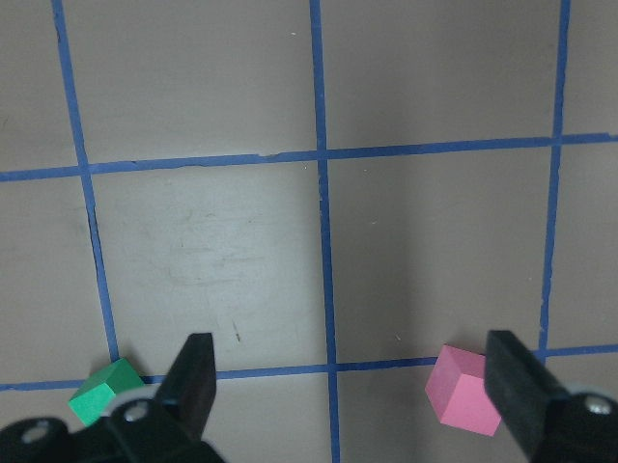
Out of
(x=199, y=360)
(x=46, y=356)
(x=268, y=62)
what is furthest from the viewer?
(x=46, y=356)

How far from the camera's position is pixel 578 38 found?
0.437 m

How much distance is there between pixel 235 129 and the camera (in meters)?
0.448

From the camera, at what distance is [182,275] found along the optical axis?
1.578 feet

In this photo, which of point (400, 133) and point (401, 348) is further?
point (401, 348)

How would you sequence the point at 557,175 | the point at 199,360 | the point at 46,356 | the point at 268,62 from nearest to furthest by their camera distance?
the point at 199,360, the point at 268,62, the point at 557,175, the point at 46,356

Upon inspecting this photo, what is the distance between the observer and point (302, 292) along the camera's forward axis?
48.9cm

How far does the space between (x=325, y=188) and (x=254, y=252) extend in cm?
10.1

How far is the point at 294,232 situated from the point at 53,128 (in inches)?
10.17

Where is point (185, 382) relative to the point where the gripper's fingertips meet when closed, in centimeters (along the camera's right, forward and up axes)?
(-4.5, -4.4, 0.0)

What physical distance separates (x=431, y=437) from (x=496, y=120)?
1.209 ft

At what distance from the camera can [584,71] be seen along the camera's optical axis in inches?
17.48

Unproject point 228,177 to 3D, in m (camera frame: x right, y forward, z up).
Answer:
(-0.090, 0.459, 0.053)

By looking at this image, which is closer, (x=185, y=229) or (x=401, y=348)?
(x=185, y=229)

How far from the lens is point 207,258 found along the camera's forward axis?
0.478m

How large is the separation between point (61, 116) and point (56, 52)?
0.059 m

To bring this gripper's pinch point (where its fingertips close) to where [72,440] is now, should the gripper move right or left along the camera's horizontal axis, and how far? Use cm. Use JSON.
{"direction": "left", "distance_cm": 6.4}

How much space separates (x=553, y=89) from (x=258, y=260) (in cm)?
34.5

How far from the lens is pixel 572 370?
520 millimetres

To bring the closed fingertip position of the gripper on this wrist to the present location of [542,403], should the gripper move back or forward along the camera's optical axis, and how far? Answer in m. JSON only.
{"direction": "back", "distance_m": 0.052}

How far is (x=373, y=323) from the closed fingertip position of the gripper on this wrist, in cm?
35.0

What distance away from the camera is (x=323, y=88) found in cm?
44.2

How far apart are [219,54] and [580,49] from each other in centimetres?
35.1

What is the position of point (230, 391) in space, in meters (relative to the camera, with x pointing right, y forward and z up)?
(-0.098, 0.514, -0.184)

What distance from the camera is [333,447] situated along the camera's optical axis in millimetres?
534

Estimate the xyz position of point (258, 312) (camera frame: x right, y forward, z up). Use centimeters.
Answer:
(-6.4, 49.3, -8.9)

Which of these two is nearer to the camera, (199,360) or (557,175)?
(199,360)
